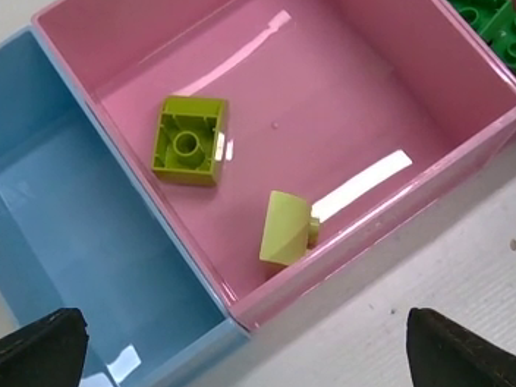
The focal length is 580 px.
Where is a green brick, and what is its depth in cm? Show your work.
Pixel: (189, 139)
Endpoints: (185, 184), (193, 98)
Apparent size = sqrt((193 - 185)^2 + (184 - 98)^2) = 86 px
Actual size: about 4.5 cm
Depth = focal length * actual size / apparent size = 580 * 4.5 / 86 = 30.3 cm
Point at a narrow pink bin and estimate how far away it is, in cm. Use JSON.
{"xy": [277, 8], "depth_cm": 32.5}
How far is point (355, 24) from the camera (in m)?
0.317
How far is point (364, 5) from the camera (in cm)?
29.4
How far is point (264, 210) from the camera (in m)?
0.301
